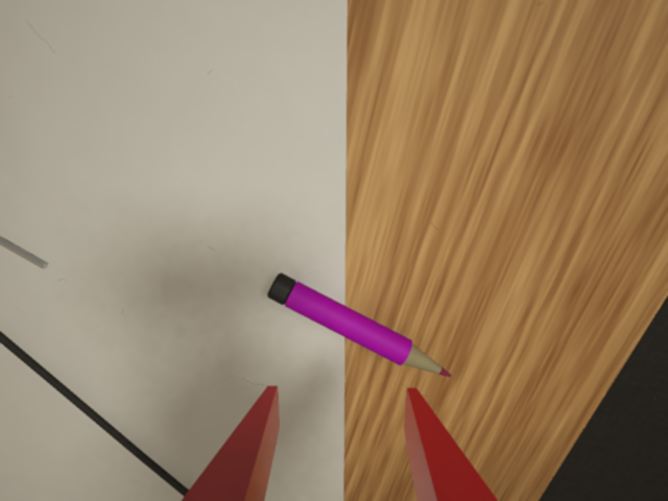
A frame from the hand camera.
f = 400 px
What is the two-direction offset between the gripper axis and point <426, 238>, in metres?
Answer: Right: 0.036 metres, then up: 0.037 metres
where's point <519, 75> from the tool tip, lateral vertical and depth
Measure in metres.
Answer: Right: 0.063 metres, then up: 0.100 metres, then forward: 0.053 metres
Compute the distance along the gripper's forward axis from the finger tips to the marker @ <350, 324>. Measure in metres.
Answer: 0.057 metres
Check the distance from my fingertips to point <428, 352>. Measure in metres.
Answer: 0.082 metres
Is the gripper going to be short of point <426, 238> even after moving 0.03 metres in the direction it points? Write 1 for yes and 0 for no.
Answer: 1
